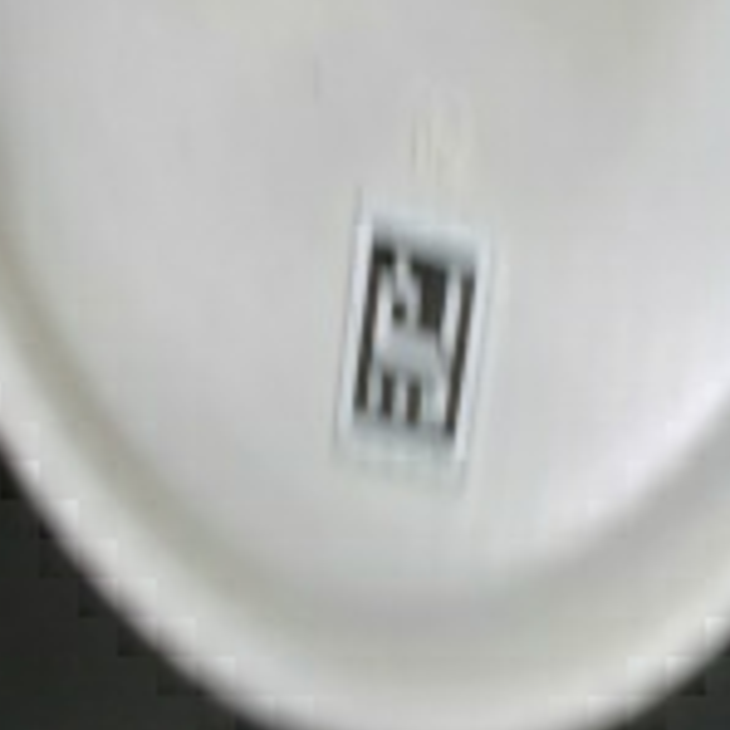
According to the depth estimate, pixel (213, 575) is 144 millimeters from the camera.
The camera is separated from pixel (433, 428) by 145 millimeters.
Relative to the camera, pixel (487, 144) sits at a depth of 137 millimeters.
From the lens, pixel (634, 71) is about 138 millimeters away.
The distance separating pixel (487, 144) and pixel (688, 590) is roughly 64 millimeters.
